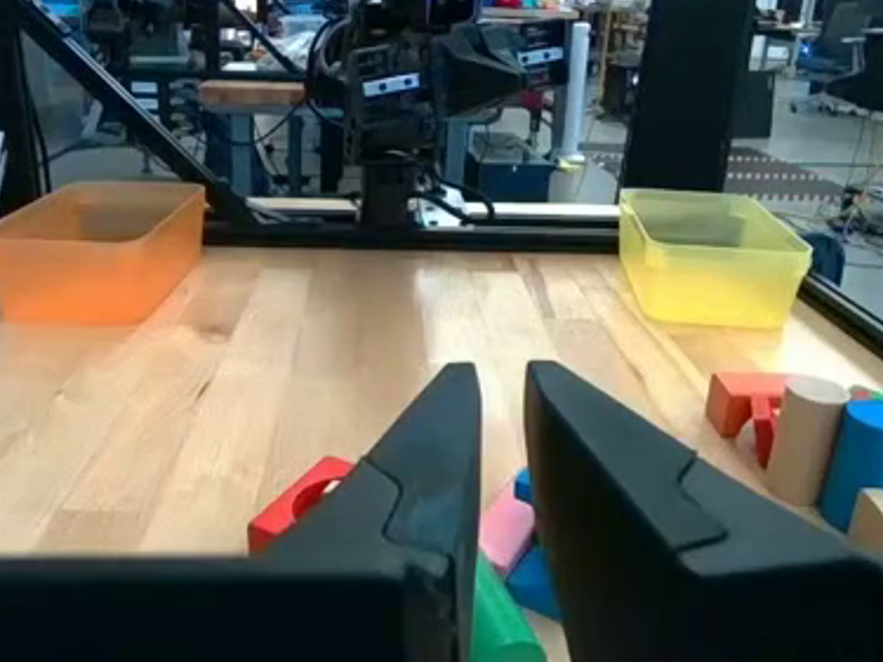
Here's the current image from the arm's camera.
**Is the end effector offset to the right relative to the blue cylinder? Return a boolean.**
false

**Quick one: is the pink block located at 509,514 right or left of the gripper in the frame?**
right

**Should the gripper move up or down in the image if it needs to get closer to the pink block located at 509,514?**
down

